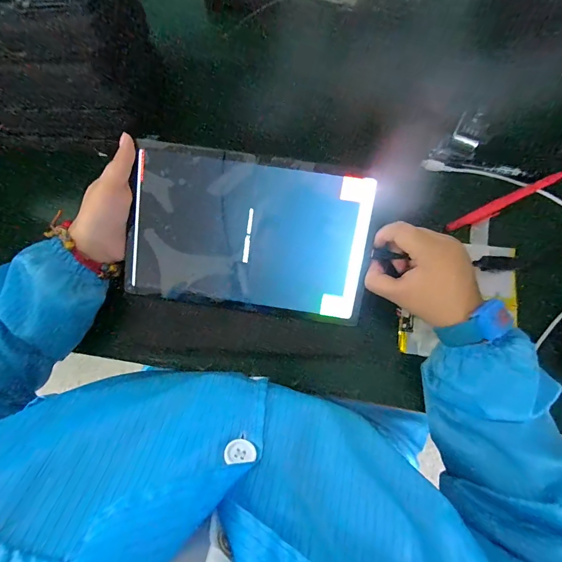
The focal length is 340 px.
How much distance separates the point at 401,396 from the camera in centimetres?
35.5

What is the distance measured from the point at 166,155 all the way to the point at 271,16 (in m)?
0.258

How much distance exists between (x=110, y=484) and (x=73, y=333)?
0.664ft

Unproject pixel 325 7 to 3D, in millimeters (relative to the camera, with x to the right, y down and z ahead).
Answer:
(57, -350, 428)

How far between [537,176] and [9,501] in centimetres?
53.5

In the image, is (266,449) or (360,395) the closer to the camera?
(266,449)

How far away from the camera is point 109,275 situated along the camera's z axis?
34.1 cm

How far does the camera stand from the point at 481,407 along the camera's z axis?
285 millimetres

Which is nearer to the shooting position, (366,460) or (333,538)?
(333,538)

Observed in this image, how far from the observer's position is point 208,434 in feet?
0.721

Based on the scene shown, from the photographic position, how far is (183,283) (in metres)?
0.345

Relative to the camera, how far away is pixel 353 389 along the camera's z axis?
1.166ft

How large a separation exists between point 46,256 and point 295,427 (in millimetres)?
268

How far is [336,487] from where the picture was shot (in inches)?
8.70

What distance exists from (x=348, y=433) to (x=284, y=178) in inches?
8.73

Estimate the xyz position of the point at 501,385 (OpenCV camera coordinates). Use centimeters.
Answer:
(18.1, 8.6, 28.4)

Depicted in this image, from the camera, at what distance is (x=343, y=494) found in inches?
8.64

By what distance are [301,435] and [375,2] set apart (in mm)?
513

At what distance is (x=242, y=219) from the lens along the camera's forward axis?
32.7 centimetres

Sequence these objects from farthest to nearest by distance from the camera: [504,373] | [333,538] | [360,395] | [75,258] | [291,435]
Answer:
[360,395] > [75,258] > [504,373] > [291,435] > [333,538]

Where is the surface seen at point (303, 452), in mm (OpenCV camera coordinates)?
(15, 115, 229)

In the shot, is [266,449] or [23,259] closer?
[266,449]

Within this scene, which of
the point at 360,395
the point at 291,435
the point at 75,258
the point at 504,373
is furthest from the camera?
the point at 360,395
